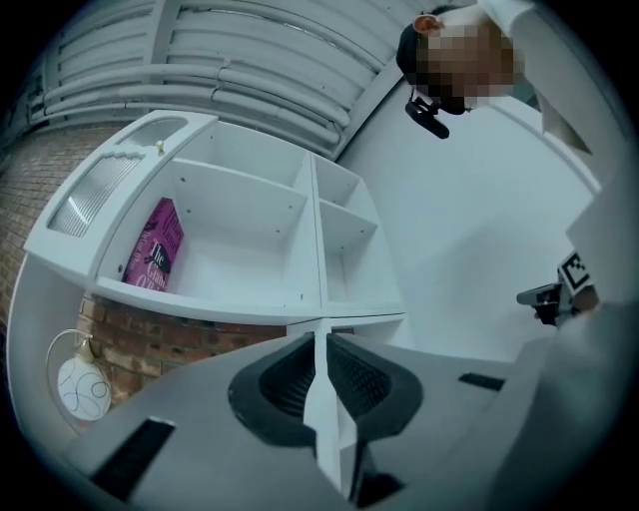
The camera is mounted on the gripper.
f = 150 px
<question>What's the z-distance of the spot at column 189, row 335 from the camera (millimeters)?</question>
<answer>about 354 millimeters</answer>
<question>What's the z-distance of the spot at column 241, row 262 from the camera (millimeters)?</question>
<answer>about 479 millimeters</answer>
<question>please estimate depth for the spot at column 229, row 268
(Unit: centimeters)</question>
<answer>about 45.1 centimeters</answer>
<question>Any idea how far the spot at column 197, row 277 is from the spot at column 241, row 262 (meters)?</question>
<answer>about 0.149 meters</answer>
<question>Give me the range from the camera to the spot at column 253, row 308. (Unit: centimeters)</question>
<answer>about 21.8 centimeters</answer>
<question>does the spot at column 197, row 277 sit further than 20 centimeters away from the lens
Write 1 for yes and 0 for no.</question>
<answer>1</answer>
